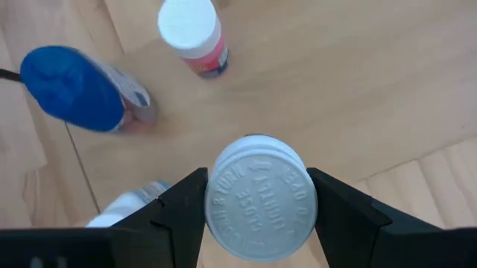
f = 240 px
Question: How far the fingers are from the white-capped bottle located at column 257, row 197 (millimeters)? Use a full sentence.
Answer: The white-capped bottle located at column 257, row 197 sits 19 millimeters from the gripper's fingertips.

